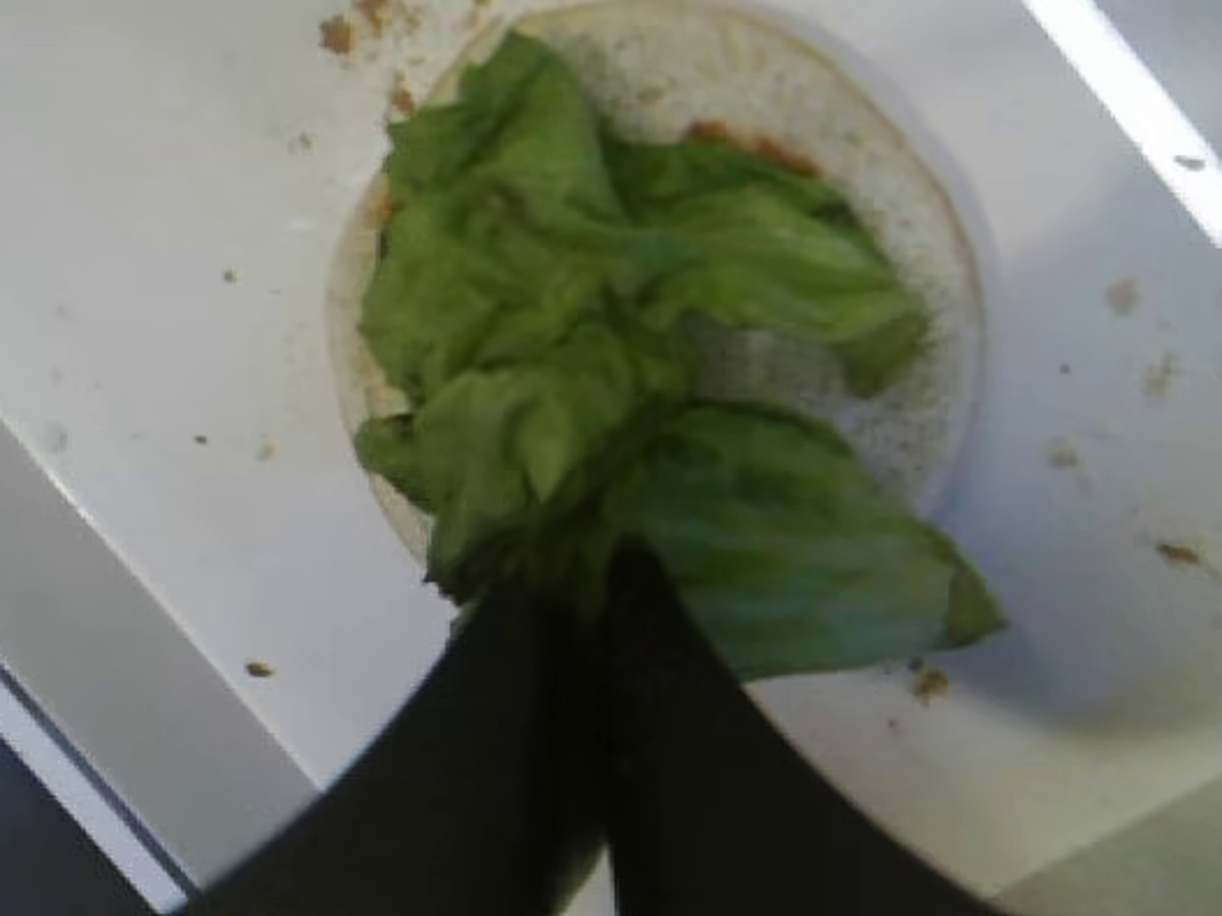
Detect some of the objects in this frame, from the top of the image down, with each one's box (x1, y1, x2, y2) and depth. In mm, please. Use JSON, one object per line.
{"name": "brown crumb", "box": [320, 14, 355, 56], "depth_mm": 164}
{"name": "brown crumb", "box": [684, 121, 821, 179], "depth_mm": 143}
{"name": "brown crumb", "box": [1104, 278, 1141, 315], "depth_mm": 151}
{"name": "brown crumb", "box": [1143, 352, 1178, 399], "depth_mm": 153}
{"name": "brown crumb", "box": [1046, 438, 1081, 471], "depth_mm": 157}
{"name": "brown crumb", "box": [911, 666, 951, 707], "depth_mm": 169}

